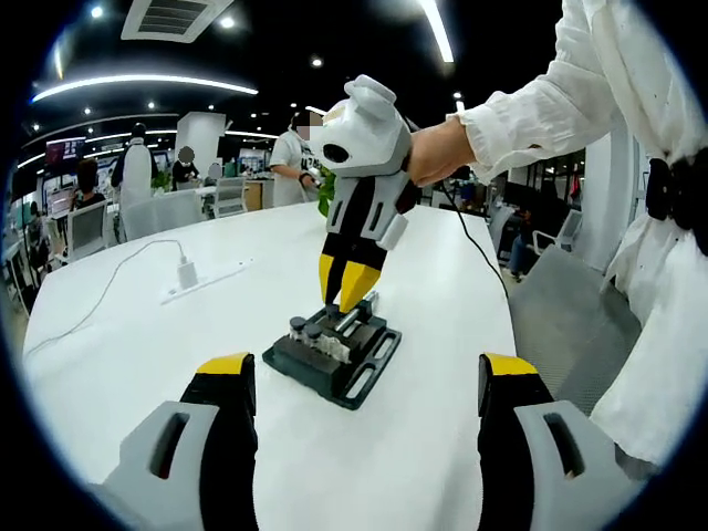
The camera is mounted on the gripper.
[request] Distance between pixel (392, 94) and pixel (393, 364) please
Use m. Number only.
[reply] 0.301
[request] How far away does pixel (392, 94) sit from the point where this was shot? Use m. Number only.
[reply] 0.153
[request] What depth does the camera see pixel (510, 272) at? Use m. Number only.
[reply] 2.389
